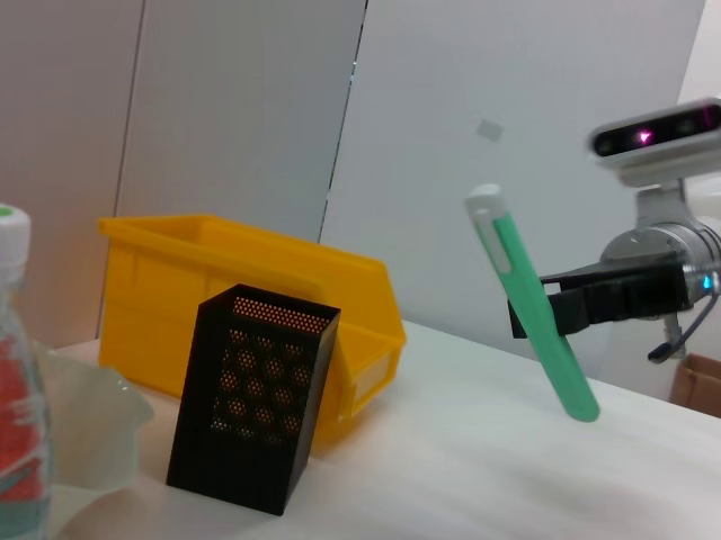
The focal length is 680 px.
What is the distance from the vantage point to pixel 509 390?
706 millimetres

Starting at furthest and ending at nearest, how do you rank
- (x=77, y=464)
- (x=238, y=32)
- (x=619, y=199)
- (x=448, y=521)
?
1. (x=619, y=199)
2. (x=238, y=32)
3. (x=448, y=521)
4. (x=77, y=464)

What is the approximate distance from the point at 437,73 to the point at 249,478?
64.7cm

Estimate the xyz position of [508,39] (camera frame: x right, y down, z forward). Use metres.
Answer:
(0.193, -0.290, 0.857)

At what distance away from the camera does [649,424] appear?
0.694 metres

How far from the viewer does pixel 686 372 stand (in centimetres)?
247.8

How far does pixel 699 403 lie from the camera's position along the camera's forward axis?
2388 millimetres

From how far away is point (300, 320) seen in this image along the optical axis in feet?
1.461

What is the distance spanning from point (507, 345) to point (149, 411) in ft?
1.979

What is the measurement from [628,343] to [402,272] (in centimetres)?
203.2

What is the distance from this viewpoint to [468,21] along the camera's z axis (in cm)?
87.2

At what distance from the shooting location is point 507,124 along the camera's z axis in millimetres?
867

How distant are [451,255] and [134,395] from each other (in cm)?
58.9

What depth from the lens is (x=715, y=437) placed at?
694 mm

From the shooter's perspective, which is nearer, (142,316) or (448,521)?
(448,521)

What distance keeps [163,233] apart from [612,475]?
16.30 inches

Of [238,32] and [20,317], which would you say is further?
[238,32]

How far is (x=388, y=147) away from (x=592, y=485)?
0.536m

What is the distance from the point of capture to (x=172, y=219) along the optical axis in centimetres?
58.6

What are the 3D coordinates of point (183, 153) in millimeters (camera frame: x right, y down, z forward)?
(-161, -114, 653)

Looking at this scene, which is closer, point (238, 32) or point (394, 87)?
point (238, 32)

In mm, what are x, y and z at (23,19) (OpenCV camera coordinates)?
(-223, -172, 468)

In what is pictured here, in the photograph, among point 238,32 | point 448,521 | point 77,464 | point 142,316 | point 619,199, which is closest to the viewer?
point 77,464
